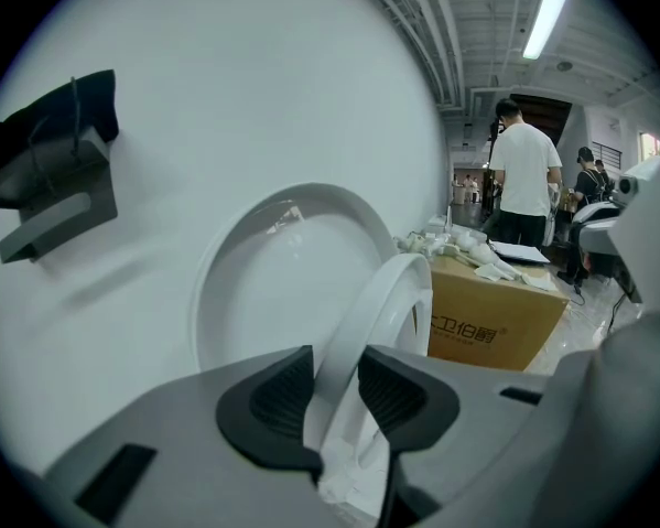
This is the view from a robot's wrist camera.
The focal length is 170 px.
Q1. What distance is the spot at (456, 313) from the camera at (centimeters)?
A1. 56.1

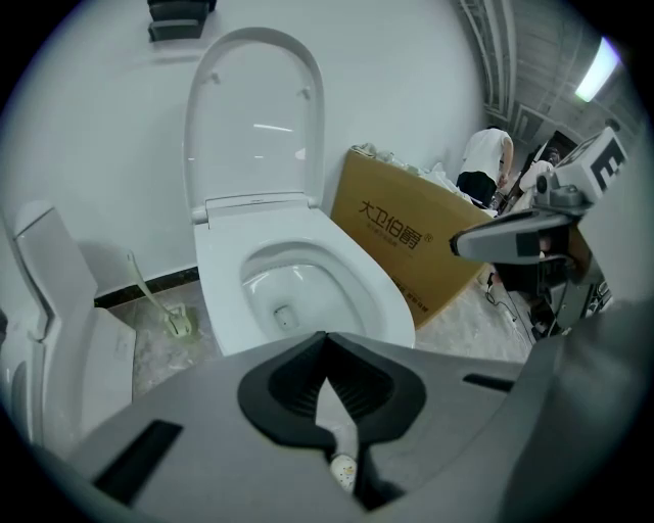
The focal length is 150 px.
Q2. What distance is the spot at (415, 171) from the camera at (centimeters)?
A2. 69.8

